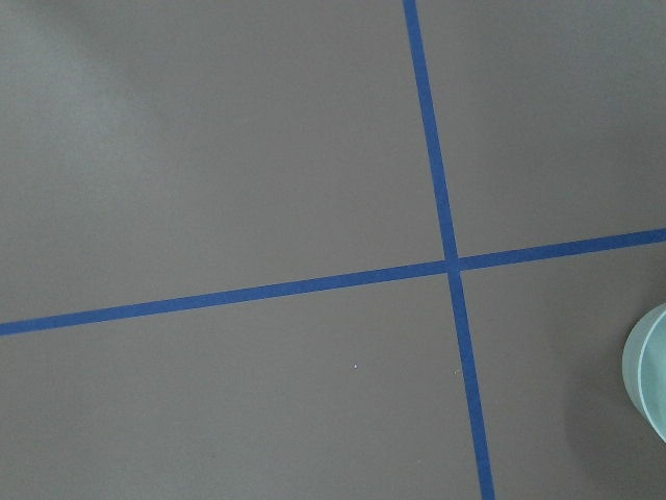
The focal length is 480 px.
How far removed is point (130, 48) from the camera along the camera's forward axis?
401 mm

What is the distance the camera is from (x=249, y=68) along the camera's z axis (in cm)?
39.3

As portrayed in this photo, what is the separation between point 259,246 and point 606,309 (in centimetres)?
27.4

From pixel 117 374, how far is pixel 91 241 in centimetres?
11.2

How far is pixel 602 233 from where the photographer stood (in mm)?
371

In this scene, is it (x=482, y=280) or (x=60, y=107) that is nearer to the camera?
(x=482, y=280)

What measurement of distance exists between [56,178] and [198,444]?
0.818ft

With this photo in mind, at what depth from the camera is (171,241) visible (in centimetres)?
39.5

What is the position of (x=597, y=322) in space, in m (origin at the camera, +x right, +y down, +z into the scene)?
(0.203, 0.054, 0.370)

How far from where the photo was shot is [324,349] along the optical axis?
0.39 metres

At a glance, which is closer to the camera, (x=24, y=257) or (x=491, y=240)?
(x=491, y=240)

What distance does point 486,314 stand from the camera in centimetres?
37.6

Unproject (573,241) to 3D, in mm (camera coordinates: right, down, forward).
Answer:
(186, -8, 373)

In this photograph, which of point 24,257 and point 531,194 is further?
point 24,257

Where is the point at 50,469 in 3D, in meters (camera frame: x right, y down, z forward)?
(-0.234, 0.180, 0.399)

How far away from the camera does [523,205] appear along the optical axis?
376mm

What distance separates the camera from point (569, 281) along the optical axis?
37.2cm

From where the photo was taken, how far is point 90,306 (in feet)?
1.31

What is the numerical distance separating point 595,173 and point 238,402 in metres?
0.33

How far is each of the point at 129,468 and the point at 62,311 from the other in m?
0.14

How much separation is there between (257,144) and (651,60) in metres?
0.31
